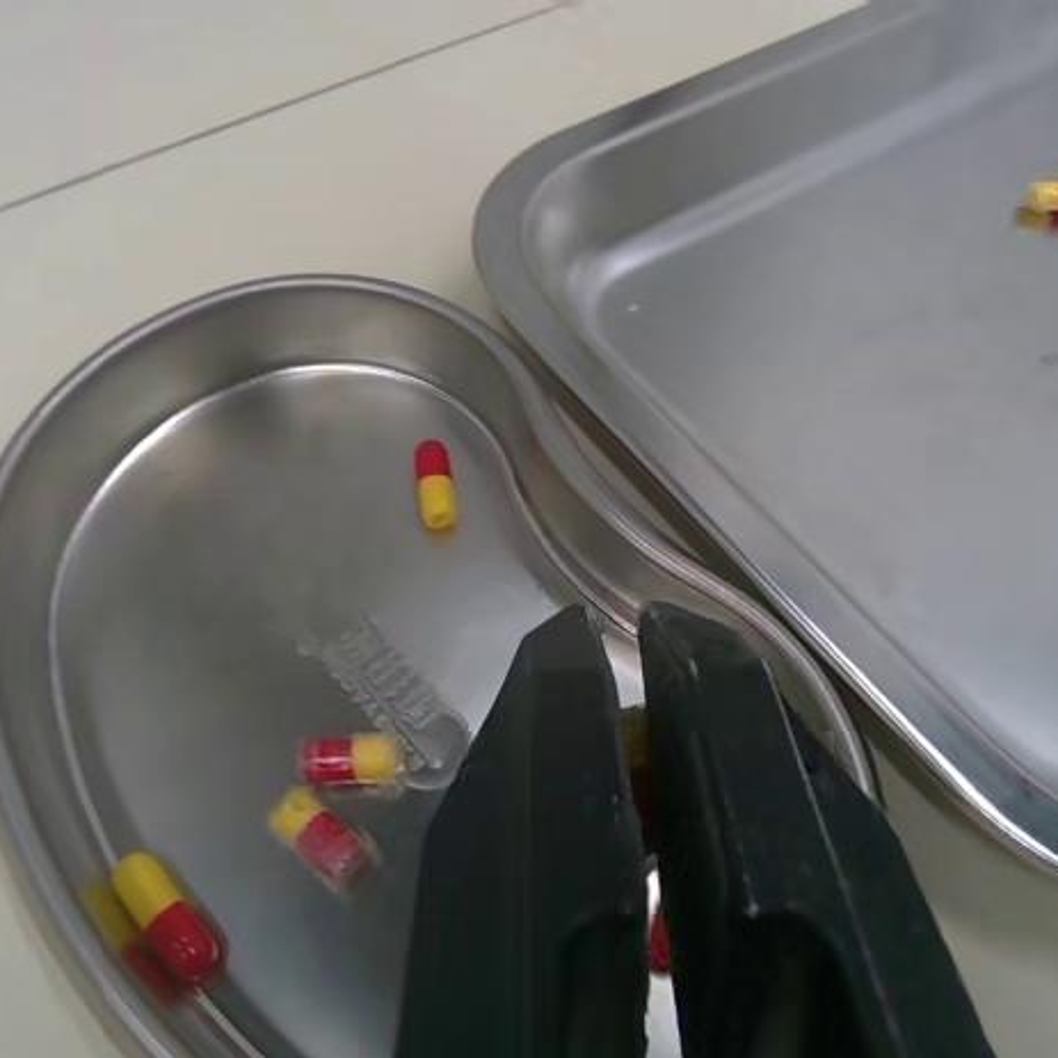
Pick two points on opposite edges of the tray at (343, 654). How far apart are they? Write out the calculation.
Real size ≈ 11.3 cm
Edges: (12, 856), (610, 493)
Apparent size = sqrt((610 - 12)^2 + (856 - 493)^2) = 700 px
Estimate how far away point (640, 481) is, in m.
0.173
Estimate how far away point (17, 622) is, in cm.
16.2
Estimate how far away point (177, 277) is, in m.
0.222
